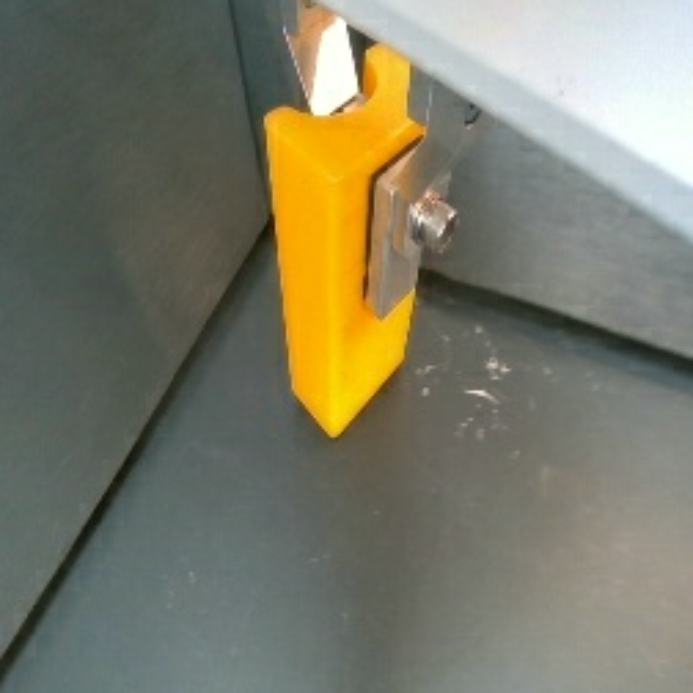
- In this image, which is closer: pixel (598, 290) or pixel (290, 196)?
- Should be pixel (290, 196).
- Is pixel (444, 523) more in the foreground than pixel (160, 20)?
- yes
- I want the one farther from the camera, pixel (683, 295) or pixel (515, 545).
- pixel (683, 295)
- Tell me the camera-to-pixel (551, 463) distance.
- Its depth is about 18.2 cm.
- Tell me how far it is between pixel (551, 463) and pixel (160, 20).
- Roughly 24.3 cm in a straight line.
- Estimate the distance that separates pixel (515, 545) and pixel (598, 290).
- Roughly 9.9 cm.
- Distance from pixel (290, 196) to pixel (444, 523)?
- Just about 11.1 cm.
